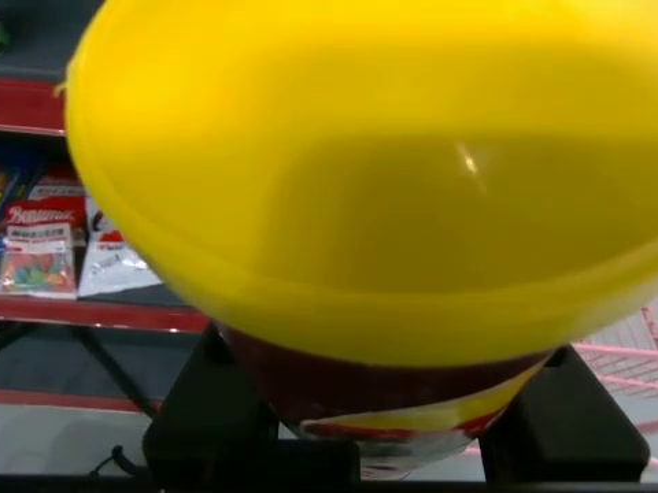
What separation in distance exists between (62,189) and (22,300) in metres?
0.200

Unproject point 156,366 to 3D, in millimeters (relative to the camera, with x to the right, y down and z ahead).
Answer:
(-400, 279, 1045)

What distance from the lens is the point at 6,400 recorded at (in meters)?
1.024

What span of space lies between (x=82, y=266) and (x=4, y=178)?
23.3cm

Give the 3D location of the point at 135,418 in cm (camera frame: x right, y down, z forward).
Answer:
(-45.0, 39.9, 104.4)

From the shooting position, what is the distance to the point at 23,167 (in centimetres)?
79.5

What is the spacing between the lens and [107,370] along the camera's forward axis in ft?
3.393

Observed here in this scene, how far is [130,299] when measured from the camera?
70.4 centimetres

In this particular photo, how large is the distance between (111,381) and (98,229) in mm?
468

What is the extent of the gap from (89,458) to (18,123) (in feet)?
2.941

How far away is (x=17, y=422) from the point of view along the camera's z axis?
1.023 m

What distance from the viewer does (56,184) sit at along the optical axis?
805mm

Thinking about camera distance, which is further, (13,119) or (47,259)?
(47,259)

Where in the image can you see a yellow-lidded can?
[402, 178]

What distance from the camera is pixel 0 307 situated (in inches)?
27.96

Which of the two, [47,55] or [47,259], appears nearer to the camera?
[47,55]

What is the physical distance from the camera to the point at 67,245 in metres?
0.713
